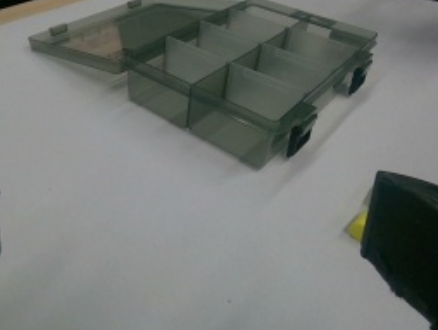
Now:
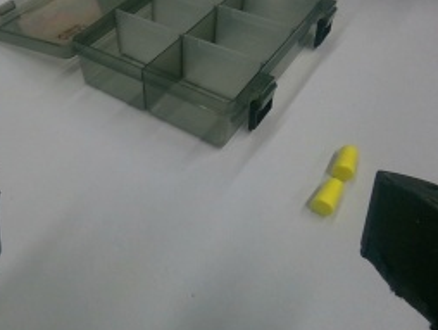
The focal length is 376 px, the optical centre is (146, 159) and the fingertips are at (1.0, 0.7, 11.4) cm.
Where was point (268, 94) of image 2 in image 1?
[309, 122]
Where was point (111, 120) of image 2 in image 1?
[151, 134]
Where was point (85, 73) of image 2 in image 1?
[130, 90]
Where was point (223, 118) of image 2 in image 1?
[266, 137]
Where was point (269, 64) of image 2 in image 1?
[312, 96]
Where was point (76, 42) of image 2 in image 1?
[129, 57]
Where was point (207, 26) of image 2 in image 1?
[250, 61]
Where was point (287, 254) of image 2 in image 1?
[324, 274]
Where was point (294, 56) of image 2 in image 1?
[329, 99]
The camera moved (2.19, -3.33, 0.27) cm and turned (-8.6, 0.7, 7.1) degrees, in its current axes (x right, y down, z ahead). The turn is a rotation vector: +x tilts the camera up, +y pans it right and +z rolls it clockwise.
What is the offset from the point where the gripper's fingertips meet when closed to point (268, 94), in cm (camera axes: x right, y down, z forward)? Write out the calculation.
In image 1: (309, 122)
Lens distortion: small
Corrected for the turn = (309, 122) rotated by (8.6, -0.7, -7.1) degrees = (299, 44)
Parallax in y = 44 - 94 = -50 px
Pixels from centre = 44 - 159 = -115 px
Depth = (focal length * move down - pixels from centre * move ahead) / parallax = (376 * (-3.33) - (-115) * 0.27) / (-50) = (-1252.08 - (-31.05)) / (-50) = -1221.03 / (-50) = 24.4 cm
Right of the camera = (x - centre x) * depth / focal length = (268 - 146) * 24.4 / 376 = 7.9 cm
Down from the camera = (y - centre y) * depth / focal length = (94 - 159) * 24.4 / 376 = -4.2 cm
From the fingertips = (right, down, depth) - fingertips = (7.9, -4.2, 24.4) - (1.0, 0.7, 11.4) = (6.9, -4.9, 13.0) cm
Between the fingers? no
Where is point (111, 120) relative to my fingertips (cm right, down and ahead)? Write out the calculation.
In image 1: (151, 134)
Lens distortion: small
Corrected for the turn = (151, 134) rotated by (8.6, -0.7, -7.1) degrees = (140, 76)
Parallax in y = 76 - 120 = -44 px
Pixels from centre = 76 - 159 = -83 px
Depth = (focal length * move down - pixels from centre * move ahead) / parallax = (376 * (-3.33) - (-83) * 0.27) / (-44) = (-1252.08 - (-22.41)) / (-44) = -1229.67 / (-44) = 27.9 cm
Right of the camera = (x - centre x) * depth / focal length = (111 - 146) * 27.9 / 376 = -2.6 cm
Down from the camera = (y - centre y) * depth / focal length = (120 - 159) * 27.9 / 376 = -2.9 cm
From the fingertips = (right, down, depth) - fingertips = (-2.6, -2.9, 27.9) - (1.0, 0.7, 11.4) = (-3.6, -3.6, 16.5) cm
Between the fingers? no
